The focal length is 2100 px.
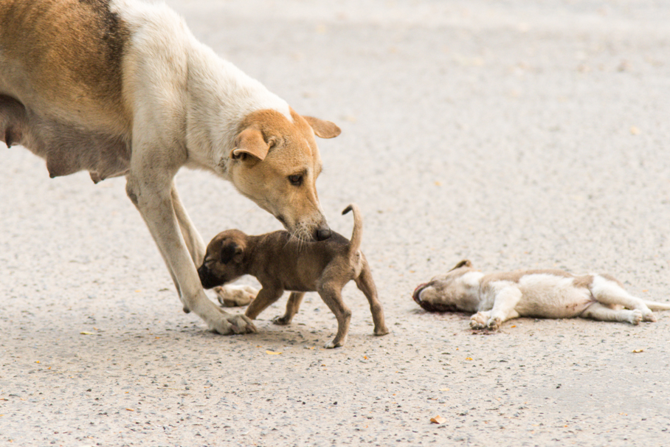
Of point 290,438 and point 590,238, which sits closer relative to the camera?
point 290,438

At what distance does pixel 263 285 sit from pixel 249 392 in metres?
1.35

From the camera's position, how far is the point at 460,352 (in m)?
9.19

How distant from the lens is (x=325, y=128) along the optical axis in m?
9.74

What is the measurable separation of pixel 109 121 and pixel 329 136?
1.03m

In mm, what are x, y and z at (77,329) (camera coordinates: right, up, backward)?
(-1201, -493, -9783)

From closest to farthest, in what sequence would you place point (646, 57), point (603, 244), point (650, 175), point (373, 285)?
point (373, 285) → point (603, 244) → point (650, 175) → point (646, 57)

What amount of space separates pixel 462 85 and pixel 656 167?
4599 millimetres

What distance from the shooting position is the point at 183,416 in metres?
7.80

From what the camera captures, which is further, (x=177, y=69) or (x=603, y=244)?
(x=603, y=244)

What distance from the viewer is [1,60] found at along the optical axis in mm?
9580

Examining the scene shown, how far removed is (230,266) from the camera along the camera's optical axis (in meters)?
9.73

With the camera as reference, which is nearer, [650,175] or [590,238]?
[590,238]

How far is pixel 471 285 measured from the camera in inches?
401

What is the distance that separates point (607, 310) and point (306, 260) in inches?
65.6

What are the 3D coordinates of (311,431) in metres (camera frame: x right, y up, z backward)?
(-0.08, -0.75, -7.58)

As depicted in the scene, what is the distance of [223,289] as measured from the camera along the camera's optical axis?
34.8 ft

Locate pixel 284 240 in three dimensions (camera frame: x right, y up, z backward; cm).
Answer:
(-22, -7, -932)

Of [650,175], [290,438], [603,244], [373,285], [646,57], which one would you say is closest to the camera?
[290,438]

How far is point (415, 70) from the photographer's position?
20.4 metres

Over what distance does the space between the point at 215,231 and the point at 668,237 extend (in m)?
2.69

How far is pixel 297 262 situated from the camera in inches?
362

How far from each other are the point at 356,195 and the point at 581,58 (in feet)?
25.4
